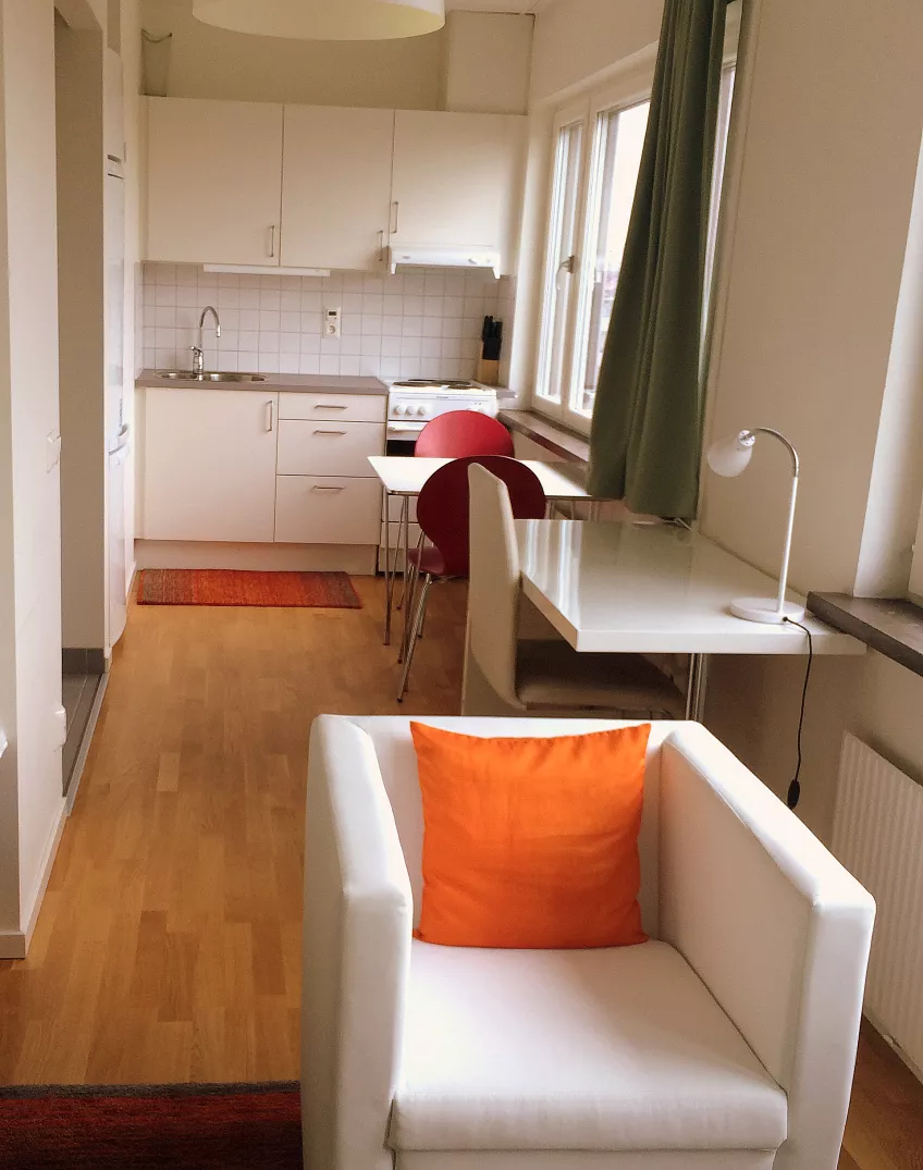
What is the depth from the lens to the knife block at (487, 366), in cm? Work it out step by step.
Edge pixels: (491, 340), (487, 386)
Physical size across the line of sight ≈ 23.2 cm
Apparent size = sqrt((491 - 487)^2 + (386 - 340)^2) = 46 px
Focal length ≈ 1280 px
Depth = focal length * physical size / apparent size = 1280 * 23.2 / 46 = 645.6 cm
